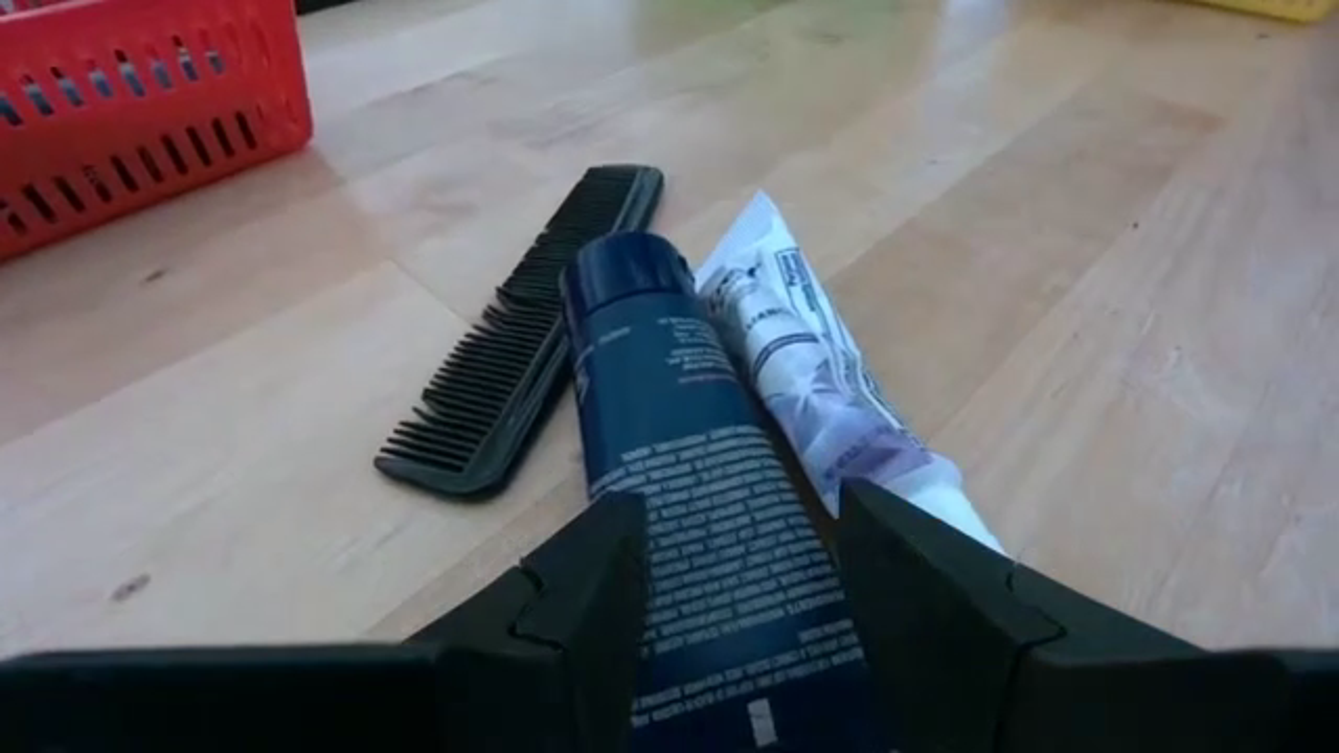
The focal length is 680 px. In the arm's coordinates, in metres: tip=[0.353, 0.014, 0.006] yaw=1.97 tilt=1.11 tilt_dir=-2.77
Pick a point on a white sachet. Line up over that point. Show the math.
White sachet: at (806, 367)
Where the gripper would land: (737, 505)
Error right in the picture ≈ 0.013 m
Error up in the picture ≈ 0.026 m
Picture right, in the arm's axes = (cos(yaw), sin(yaw)) = (cos(1.97), sin(1.97)) = (-0.389, 0.921)
Picture up, in the arm's axes = (-sin(yaw), cos(yaw)) = (-0.921, -0.389)
Move = error right · picture right + error up · picture up = 0.013 · (-0.389, 0.921) + 0.026 · (-0.921, -0.389) = (-0.029, 0.002) m
New position = tip + move = (0.353, 0.014) + (-0.029, 0.002) = (0.324, 0.016) m
Length of the move = √((-0.029)² + 0.002²) = 0.029 m
Lined up to begin with (within 0.02 m)? 0.029 ≥ 0.02, so no
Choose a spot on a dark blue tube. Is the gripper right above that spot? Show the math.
Dark blue tube: at (681, 419)
Where the gripper would land: (737, 505)
Error right in the picture ≈ -0.010 m
Error up in the picture ≈ 0.015 m
Picture right, in the arm's axes = (cos(yaw), sin(yaw)) = (cos(1.97), sin(1.97)) = (-0.389, 0.921)
Picture up, in the arm's axes = (-sin(yaw), cos(yaw)) = (-0.921, -0.389)
Move = error right · picture right + error up · picture up = -0.010 · (-0.389, 0.921) + 0.015 · (-0.921, -0.389) = (-0.010, -0.015) m
New position = tip + move = (0.353, 0.014) + (-0.010, -0.015) = (0.343, -0.001) m
Length of the move = √((-0.010)² + (-0.015)²) = 0.018 m
Lined up (within 0.02 m)? 0.018 < 0.02, so yes
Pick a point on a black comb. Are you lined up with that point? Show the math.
Black comb: at (524, 333)
Where the gripper would land: (737, 505)
Error right in the picture ≈ -0.046 m
Error up in the picture ≈ 0.059 m
Picture right, in the arm's axes = (cos(yaw), sin(yaw)) = (cos(1.97), sin(1.97)) = (-0.389, 0.921)
Picture up, in the arm's axes = (-sin(yaw), cos(yaw)) = (-0.921, -0.389)
Move = error right · picture right + error up · picture up = -0.046 · (-0.389, 0.921) + 0.059 · (-0.921, -0.389) = (-0.036, -0.065) m
New position = tip + move = (0.353, 0.014) + (-0.036, -0.065) = (0.317, -0.051) m
Length of the move = √((-0.036)² + (-0.065)²) = 0.074 m
Lined up (within 0.02 m)? 0.074 ≥ 0.02, so no
